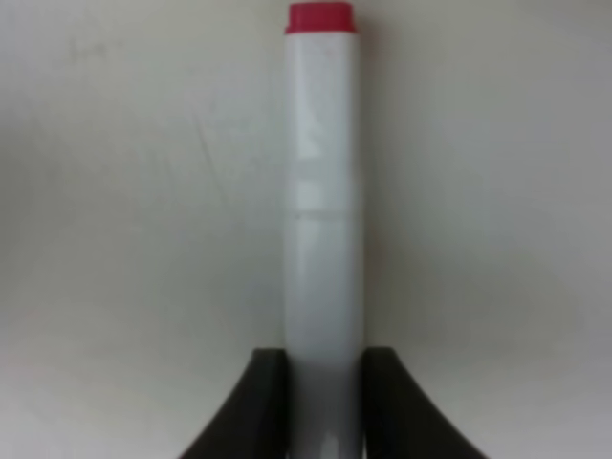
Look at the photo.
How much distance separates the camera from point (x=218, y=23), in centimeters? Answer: 12.0 cm
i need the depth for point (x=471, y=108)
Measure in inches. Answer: 4.9 in
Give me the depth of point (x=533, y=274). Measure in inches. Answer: 5.2 in
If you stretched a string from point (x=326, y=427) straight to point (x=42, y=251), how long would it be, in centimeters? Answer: 7.3 cm
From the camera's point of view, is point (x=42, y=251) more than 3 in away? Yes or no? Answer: Yes
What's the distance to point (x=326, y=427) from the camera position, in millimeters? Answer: 115 mm
